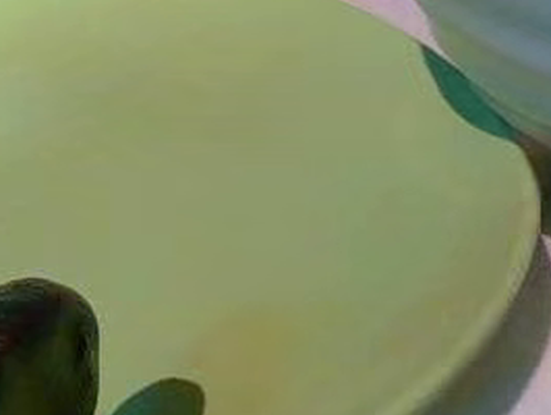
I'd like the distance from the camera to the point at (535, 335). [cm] roughly 14.5cm
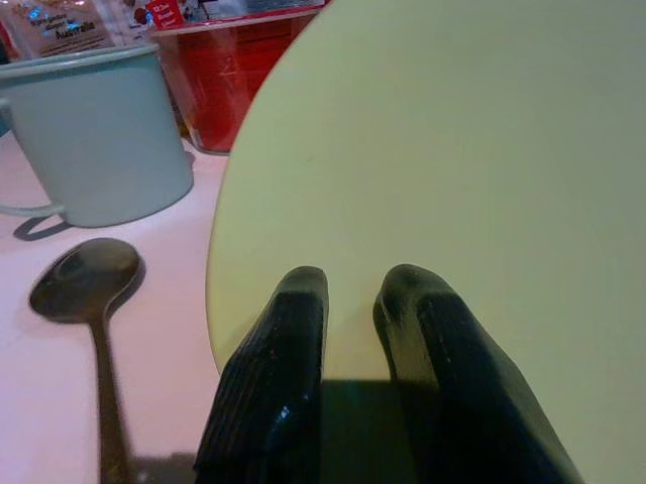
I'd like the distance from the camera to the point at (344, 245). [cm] roughly 11.9cm
